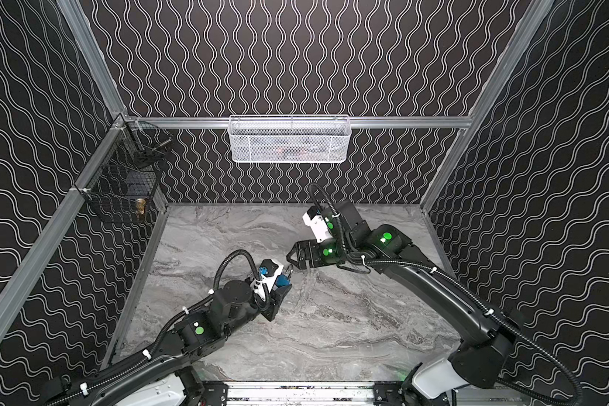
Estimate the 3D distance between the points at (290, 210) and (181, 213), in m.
0.47
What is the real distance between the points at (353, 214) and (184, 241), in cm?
77.3
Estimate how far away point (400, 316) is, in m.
0.91
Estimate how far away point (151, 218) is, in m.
1.18
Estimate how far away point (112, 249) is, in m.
0.90
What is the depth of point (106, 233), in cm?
86.2
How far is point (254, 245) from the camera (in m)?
1.09
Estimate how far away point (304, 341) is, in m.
0.86
